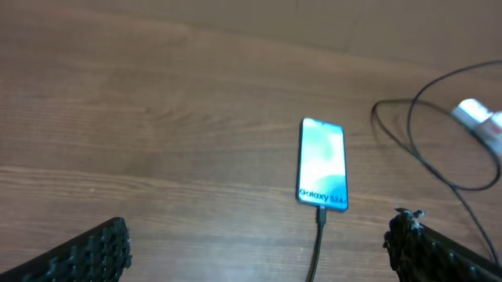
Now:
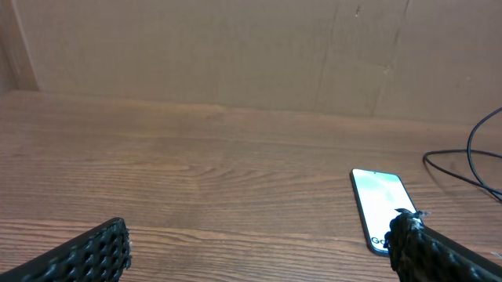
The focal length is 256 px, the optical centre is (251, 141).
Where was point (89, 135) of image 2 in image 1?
[34, 61]
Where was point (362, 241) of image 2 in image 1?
[293, 191]
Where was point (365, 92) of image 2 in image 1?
[340, 26]
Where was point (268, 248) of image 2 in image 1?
[213, 196]
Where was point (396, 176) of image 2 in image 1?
[340, 129]
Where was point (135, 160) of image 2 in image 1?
[89, 99]
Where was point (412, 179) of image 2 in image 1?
[355, 130]
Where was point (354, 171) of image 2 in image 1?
[305, 120]
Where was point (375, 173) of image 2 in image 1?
[323, 124]
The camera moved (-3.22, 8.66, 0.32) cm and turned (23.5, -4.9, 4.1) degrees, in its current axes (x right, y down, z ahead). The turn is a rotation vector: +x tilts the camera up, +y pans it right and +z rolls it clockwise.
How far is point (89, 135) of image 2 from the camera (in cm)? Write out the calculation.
Match in image 1: (34, 61)
Lens distortion: small
With the camera's turn undone = (34, 61) rotated by (-23.5, 4.9, -4.1) degrees = (73, 184)
Shift in y = 184 − 135 = 49 px
Pixels from centre = 184 − 141 = 43 px
Depth = (focal length × move down − pixels from centre × move ahead) ÷ shift = (256 × 8.66 − 43 × 0.32) ÷ 49 = (2216.96 − 13.76) ÷ 49 = 2203.2 ÷ 49 = 45.0 cm
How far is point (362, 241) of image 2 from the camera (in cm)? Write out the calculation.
Match in image 1: (293, 191)
Lens distortion: small
With the camera's turn undone = (293, 191) rotated by (-23.5, 4.9, -4.1) degrees = (335, 315)
Shift in y = 315 − 241 = 74 px
Pixels from centre = 315 − 141 = 174 px
Depth = (focal length × move down − pixels from centre × move ahead) ÷ shift = (256 × 8.66 − 174 × 0.32) ÷ 74 = (2216.96 − 55.68) ÷ 74 = 2161.28 ÷ 74 = 29.2 cm
